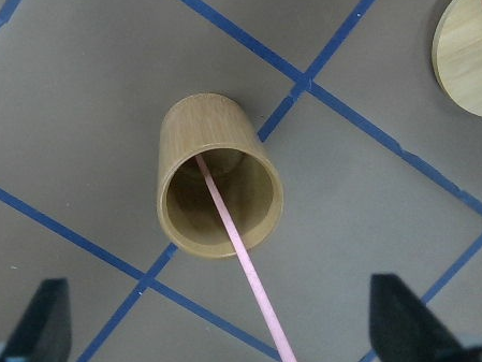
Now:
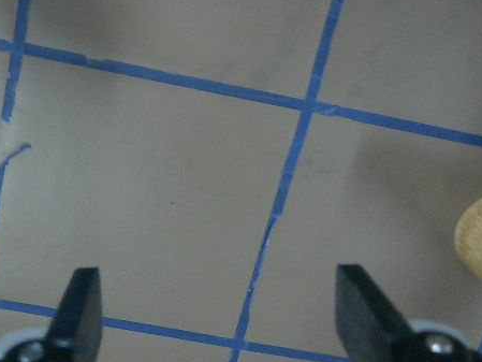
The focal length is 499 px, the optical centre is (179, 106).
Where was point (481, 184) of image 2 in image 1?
[216, 73]
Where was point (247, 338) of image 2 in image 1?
out of view
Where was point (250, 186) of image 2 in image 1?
out of view
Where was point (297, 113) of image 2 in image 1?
out of view
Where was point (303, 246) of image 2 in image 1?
[20, 67]
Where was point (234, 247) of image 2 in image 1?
out of view
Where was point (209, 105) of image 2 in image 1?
out of view
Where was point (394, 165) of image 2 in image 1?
[136, 17]
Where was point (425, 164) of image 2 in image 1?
[168, 29]
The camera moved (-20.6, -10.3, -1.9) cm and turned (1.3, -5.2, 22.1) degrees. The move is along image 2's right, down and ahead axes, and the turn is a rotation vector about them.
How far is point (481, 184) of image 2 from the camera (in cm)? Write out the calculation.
Same point in image 1: (216, 73)
Lens distortion: small
Corrected for the turn = (216, 73) rotated by (-1.3, 5.2, -22.1) degrees = (248, 64)
Parallax in x = 248 - 481 = -233 px
Pixels from centre = 248 - 179 = 69 px
Depth = (focal length · move right - pixels from centre · move ahead) / parallax = (499 · (-20.6) - 69 · (-1.9)) / (-233) = (-10279.4 - (-131.1)) / (-233) = -10148.3 / (-233) = 43.6 cm
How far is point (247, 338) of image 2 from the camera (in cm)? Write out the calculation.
Same point in image 1: out of view, so can't triangulate
Depth by eye ≈ 46.7 cm
